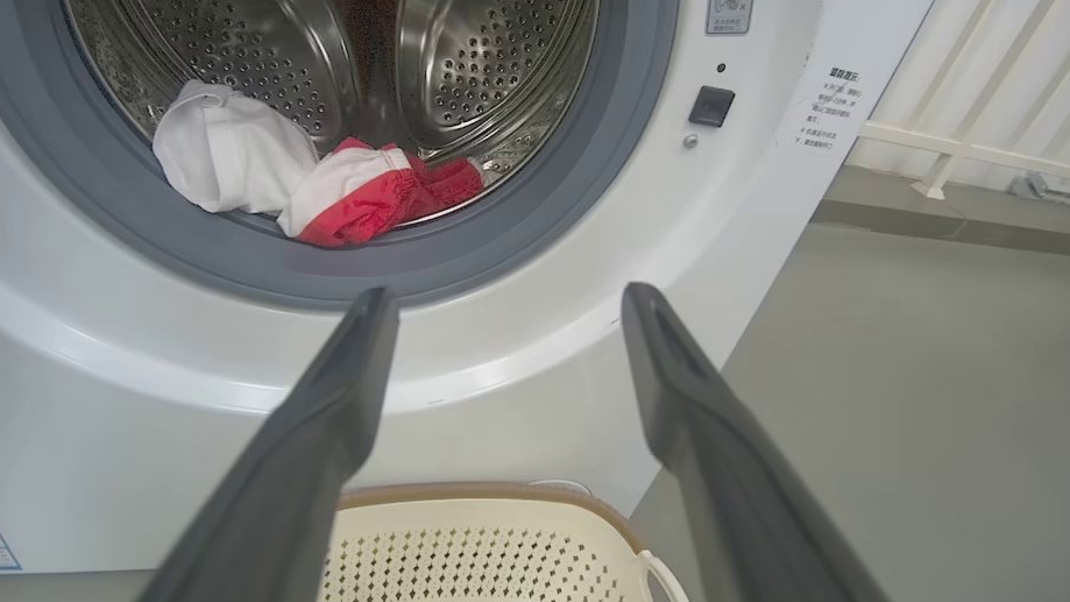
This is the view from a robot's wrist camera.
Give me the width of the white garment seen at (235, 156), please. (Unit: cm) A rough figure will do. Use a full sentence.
The white garment seen at (235, 156) measures 9 centimetres across.
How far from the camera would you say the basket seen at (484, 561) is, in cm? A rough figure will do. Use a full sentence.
The distance between the lens and the basket seen at (484, 561) is 50 centimetres.
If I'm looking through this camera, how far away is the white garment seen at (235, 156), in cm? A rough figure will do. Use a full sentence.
The white garment seen at (235, 156) is at a depth of 36 centimetres.
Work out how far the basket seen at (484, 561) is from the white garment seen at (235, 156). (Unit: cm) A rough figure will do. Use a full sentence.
Going straight from the basket seen at (484, 561) to the white garment seen at (235, 156) covers 40 centimetres.
